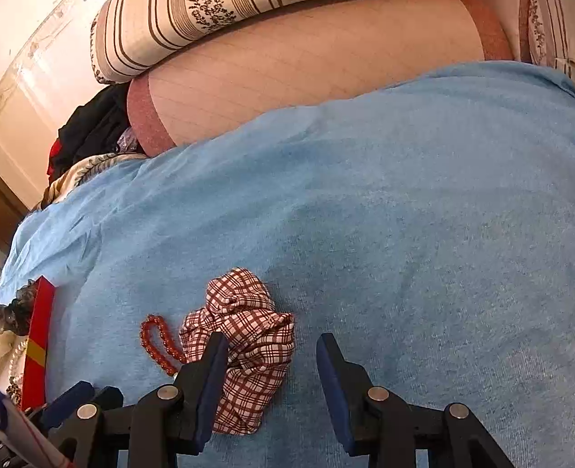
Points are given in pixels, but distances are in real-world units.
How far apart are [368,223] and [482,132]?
0.18 metres

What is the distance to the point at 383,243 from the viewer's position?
0.18m

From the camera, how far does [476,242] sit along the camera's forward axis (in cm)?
15.5

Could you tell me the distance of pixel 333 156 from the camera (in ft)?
0.86

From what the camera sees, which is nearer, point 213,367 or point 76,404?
point 213,367

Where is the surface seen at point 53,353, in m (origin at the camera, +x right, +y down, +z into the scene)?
(-0.261, 0.124, 0.205)

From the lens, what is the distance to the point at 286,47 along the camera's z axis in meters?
0.38

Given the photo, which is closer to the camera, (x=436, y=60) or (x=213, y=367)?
(x=213, y=367)

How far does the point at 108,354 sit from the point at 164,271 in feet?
0.30

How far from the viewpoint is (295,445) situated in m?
0.11

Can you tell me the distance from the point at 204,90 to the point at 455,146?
401mm

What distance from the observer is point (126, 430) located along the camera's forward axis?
0.170 ft

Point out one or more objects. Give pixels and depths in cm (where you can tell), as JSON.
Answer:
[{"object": "red-and-white plaid scrunchie", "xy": [257, 340], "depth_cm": 11.8}, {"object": "red bead bracelet", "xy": [160, 340]}, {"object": "blue cloth", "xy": [433, 272], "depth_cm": 15.4}]

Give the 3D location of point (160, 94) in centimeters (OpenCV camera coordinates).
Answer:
(-22.9, -27.0, 43.4)

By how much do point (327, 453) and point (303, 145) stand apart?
0.898ft

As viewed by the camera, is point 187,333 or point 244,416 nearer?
point 244,416

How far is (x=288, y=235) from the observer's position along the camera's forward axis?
0.664 feet

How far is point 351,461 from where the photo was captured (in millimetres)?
96
